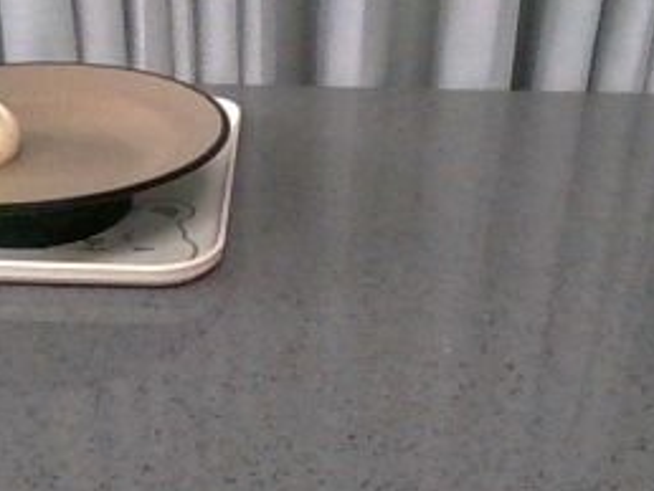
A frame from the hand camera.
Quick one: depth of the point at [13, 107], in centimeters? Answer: 63.4 cm.
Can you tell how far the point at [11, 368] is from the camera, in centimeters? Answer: Looks like 42.7 cm.
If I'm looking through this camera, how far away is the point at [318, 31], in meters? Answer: 0.820 m from the camera.
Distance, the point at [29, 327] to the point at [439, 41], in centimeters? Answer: About 47.5 cm apart.
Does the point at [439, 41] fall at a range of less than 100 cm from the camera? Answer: Yes.
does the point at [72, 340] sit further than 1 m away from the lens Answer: No.
